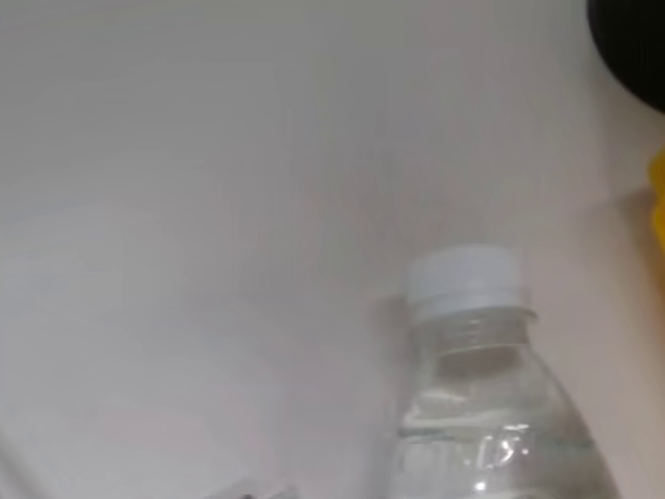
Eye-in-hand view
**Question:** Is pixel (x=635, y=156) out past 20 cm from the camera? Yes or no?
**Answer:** Yes.

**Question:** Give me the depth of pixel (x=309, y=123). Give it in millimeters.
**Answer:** 292 mm, roughly.

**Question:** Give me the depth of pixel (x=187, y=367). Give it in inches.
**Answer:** I'd say 10.5 in.

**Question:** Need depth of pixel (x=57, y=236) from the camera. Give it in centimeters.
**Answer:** Pixel (x=57, y=236) sits about 27.5 cm away.

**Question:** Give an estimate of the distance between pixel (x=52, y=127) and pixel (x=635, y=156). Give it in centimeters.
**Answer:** Just about 17.9 cm.

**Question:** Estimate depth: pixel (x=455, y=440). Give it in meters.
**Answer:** Its depth is about 0.234 m.

